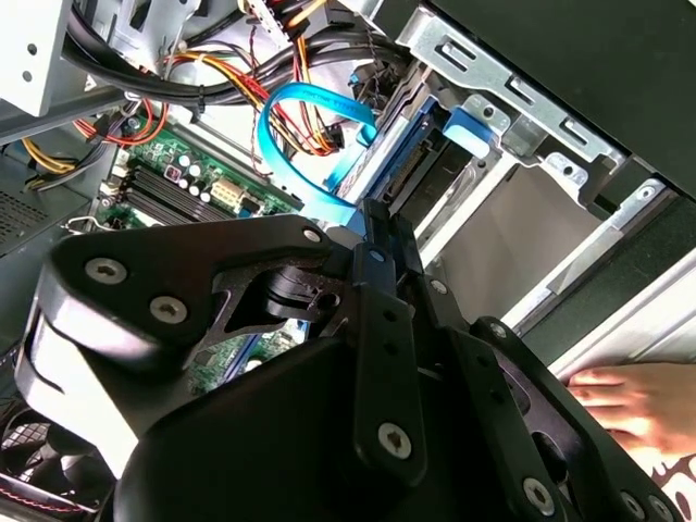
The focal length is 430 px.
Give me the depth of the surface at (476, 67).
(1) 0.13 m
(2) 0.51 m
(3) 0.26 m
Answer:
(1) 0.13 m
From where this photo was taken, how far away is the surface at (684, 252)?
(1) 0.14 m
(2) 0.22 m
(3) 0.32 m
Answer:
(1) 0.14 m
need distance the surface at (257, 226) to the surface at (373, 382)
(1) 0.03 m
(2) 0.05 m
Answer:
(2) 0.05 m
Distance, the surface at (684, 252) to the surface at (530, 232)?
(1) 0.08 m
(2) 0.14 m
Answer:
(1) 0.08 m
Identify the one closer to the camera: the surface at (257, 226) or the surface at (373, 382).
(1) the surface at (373, 382)
(2) the surface at (257, 226)
Answer:
(1) the surface at (373, 382)
Estimate the camera's range to the surface at (530, 232).
(1) 0.36 m
(2) 0.14 m
(3) 0.59 m
(4) 0.22 m
Answer:
(4) 0.22 m
